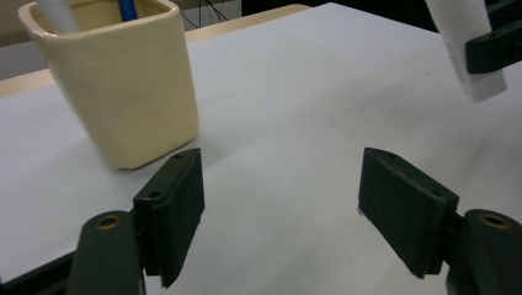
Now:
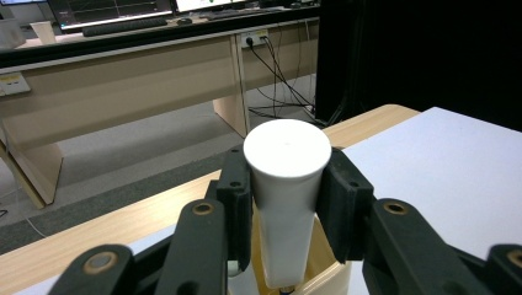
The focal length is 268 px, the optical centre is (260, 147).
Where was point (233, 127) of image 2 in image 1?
hidden
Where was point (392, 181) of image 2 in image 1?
[275, 48]
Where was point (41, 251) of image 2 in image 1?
out of view
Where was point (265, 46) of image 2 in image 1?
out of view
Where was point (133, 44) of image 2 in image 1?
out of view
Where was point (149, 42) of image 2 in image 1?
out of view
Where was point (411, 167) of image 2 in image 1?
[295, 40]
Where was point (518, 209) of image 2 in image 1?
[366, 63]
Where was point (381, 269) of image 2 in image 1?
on the gripper
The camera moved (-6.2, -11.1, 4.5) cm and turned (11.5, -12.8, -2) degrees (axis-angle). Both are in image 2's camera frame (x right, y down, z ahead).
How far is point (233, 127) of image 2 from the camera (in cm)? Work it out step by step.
Match in image 1: hidden, so can't triangulate
Estimated depth ~ 204.1 cm
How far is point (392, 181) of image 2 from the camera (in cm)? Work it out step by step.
Match in image 1: (275, 48)
Lens distortion: small
Corrected for the turn = (275, 48) rotated by (-11.5, 12.8, 2) degrees = (337, 105)
Disparity in y = 105 - 181 = -76 px
Pixels from centre = 105 - 147 = -42 px
Depth = (focal length * move down - pixels from centre * move ahead) / disparity = (268 * (-11.1) - (-42) * 4.5) / (-76) = (-2974.8 - (-189)) / (-76) = -2785.8 / (-76) = 36.7 cm
